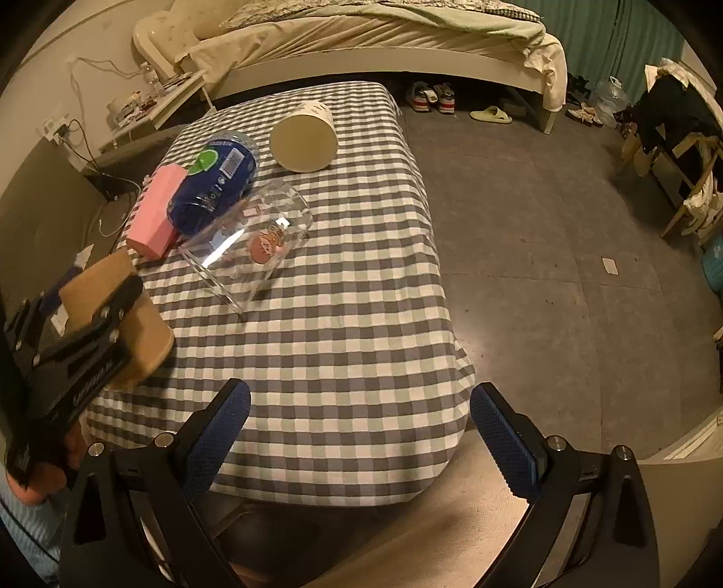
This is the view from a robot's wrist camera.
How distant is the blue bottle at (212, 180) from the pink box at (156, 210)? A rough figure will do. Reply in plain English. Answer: Roughly 8 centimeters in a straight line.
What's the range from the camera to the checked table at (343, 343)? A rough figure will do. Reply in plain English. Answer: The checked table at (343, 343) sits about 20 centimeters away.
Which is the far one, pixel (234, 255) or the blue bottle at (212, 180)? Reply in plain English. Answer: The blue bottle at (212, 180) is farther.
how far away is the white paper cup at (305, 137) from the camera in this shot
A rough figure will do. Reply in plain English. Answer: Depth: 24 centimeters.
